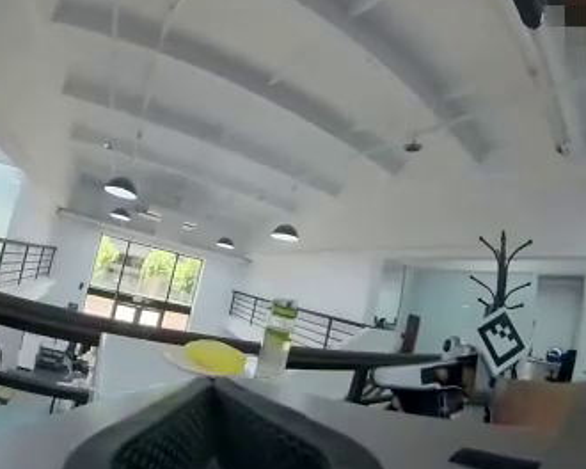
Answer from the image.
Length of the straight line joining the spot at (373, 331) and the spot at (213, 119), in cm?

Roughly 402.4 cm.

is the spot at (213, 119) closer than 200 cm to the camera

No.

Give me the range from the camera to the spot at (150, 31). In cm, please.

Roughly 239.1 cm.

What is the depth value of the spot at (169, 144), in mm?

Roughly 4707 mm.

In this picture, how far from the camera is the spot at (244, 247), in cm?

Roughly 667.8 cm.

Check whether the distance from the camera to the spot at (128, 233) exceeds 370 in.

No.

